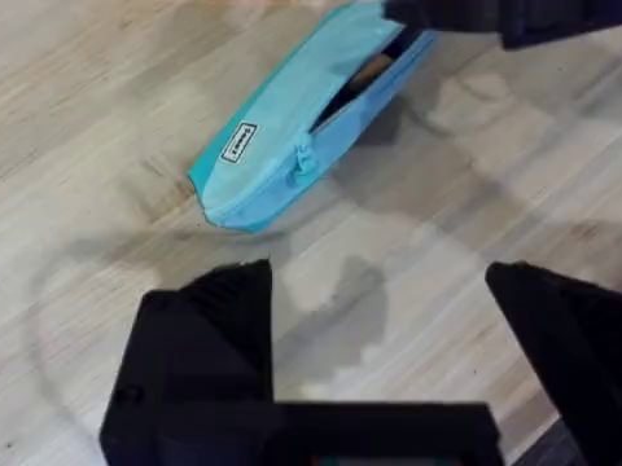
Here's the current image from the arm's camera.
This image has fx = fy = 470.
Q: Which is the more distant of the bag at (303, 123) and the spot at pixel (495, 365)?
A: The spot at pixel (495, 365)
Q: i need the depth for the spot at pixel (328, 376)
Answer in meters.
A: Approximately 0.399 m
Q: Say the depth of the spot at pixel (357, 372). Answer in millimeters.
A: Approximately 406 mm
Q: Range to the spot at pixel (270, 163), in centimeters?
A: Approximately 31.8 cm
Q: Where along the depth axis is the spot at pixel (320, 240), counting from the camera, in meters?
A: Approximately 0.407 m
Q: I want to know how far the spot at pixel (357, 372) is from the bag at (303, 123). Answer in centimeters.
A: Approximately 21.5 cm
